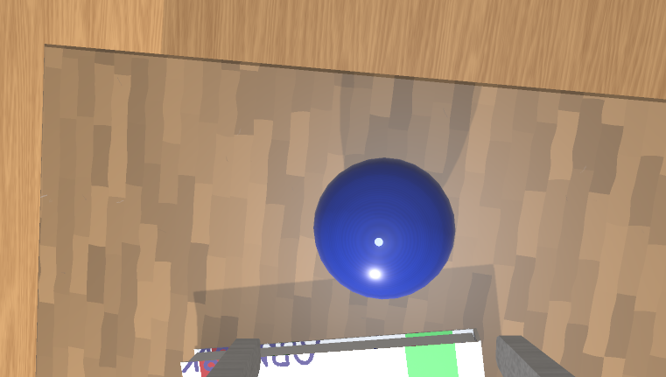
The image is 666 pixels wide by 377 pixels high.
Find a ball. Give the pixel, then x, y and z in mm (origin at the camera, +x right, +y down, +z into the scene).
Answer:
(384, 228), at (21, 16, 200)

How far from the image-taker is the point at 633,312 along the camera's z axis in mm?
250

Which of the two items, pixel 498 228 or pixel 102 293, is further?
pixel 102 293

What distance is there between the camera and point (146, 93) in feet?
0.922

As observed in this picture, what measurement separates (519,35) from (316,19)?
0.412 metres

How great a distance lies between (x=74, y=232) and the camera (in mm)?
297

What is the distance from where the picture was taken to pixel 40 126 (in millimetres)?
1155

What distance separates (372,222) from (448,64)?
867 millimetres

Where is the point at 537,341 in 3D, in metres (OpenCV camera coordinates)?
(0.110, 0.082, 0.259)

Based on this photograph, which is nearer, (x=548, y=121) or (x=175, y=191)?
(x=548, y=121)

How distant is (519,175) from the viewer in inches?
9.95

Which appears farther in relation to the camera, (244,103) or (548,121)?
(244,103)

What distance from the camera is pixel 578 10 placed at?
948mm

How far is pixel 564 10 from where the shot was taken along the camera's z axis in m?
0.952

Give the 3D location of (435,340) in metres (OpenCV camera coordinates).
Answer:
(0.055, 0.081, 0.260)

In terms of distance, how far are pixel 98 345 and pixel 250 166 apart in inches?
5.83

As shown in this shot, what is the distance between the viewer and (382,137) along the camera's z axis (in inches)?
10.32

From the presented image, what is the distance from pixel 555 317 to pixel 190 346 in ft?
0.681
